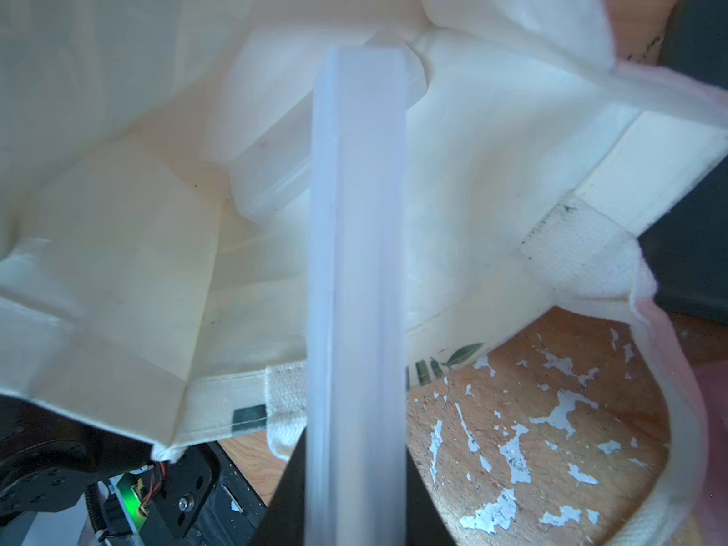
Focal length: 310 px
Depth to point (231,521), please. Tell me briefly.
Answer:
Point (231,521) lies at roughly 266 mm from the camera.
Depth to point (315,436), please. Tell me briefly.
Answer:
Point (315,436) lies at roughly 72 mm from the camera.
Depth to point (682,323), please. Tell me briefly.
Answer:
Point (682,323) lies at roughly 183 mm from the camera.
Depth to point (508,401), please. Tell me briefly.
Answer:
Point (508,401) lies at roughly 208 mm from the camera.
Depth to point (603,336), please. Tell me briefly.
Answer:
Point (603,336) lies at roughly 196 mm from the camera.
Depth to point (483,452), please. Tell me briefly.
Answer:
Point (483,452) lies at roughly 206 mm from the camera.
